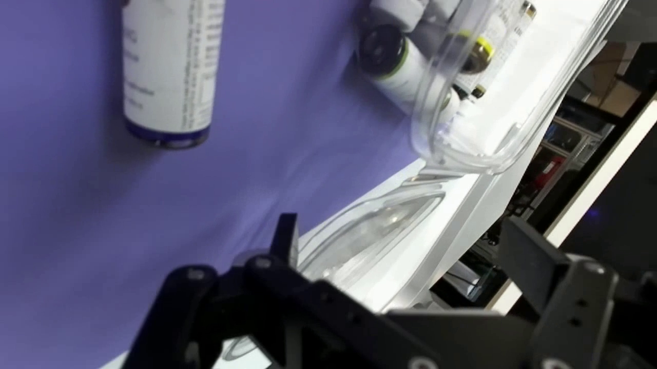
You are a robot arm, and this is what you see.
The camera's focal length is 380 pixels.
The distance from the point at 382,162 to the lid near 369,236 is 3.0 inches.
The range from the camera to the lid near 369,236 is 12.4 inches.
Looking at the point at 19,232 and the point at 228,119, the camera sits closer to the point at 19,232.
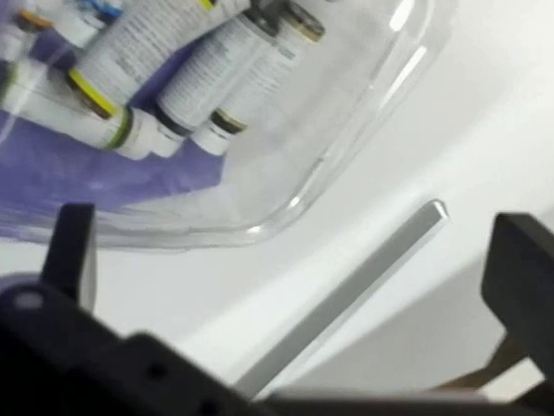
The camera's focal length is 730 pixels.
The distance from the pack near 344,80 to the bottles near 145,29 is 6.5 inches.
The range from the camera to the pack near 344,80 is 15.7 inches.
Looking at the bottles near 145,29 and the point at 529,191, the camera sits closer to the bottles near 145,29.
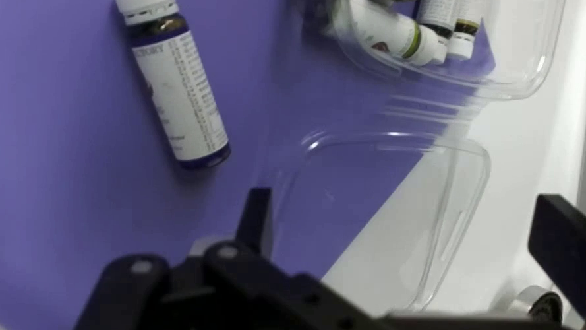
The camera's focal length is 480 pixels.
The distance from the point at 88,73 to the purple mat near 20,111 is 1.1 inches.
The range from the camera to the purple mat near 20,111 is 7.2 inches.
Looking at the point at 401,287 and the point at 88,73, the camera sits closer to the point at 88,73.
